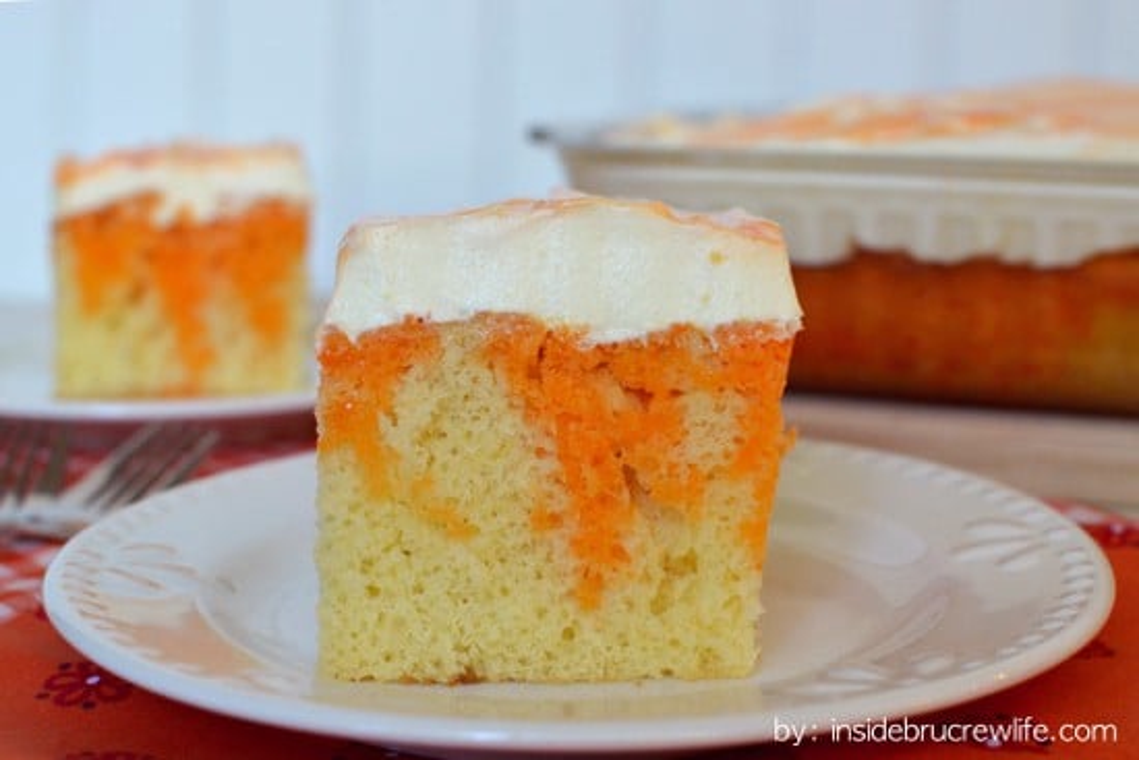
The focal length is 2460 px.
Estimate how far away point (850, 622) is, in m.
0.37
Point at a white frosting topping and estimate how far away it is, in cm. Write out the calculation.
Location: (566, 268)
Opposite edges: (338, 268), (790, 272)
Apparent size = sqrt((790 - 338)**2 + (272 - 268)**2) = 452 px
Actual size ~ 6.4 cm
Depth = focal length * actual size / apparent size = 2460 * 6.4 / 452 = 34.8 cm
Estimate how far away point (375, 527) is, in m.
0.35
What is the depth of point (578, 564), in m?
0.35
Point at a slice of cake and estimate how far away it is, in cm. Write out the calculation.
Location: (549, 442)
Opposite edges: (388, 678), (707, 218)
Apparent size = sqrt((707 - 388)**2 + (678 - 218)**2) = 560 px
Actual size ~ 8.0 cm
Depth = focal length * actual size / apparent size = 2460 * 8.0 / 560 = 35.1 cm
